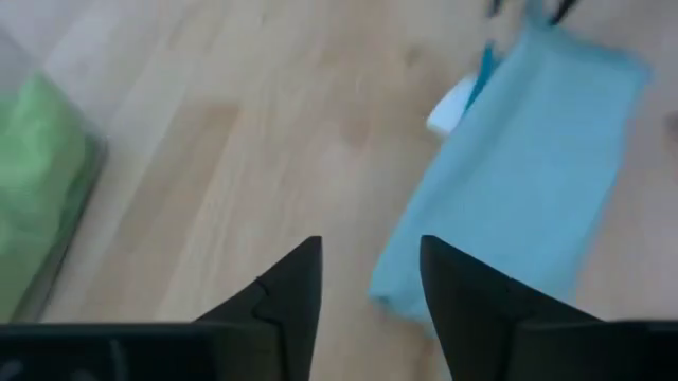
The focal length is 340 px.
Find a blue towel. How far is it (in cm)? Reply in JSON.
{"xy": [512, 194], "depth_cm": 19.7}
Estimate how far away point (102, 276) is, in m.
0.20
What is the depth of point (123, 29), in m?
0.30
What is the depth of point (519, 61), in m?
0.23
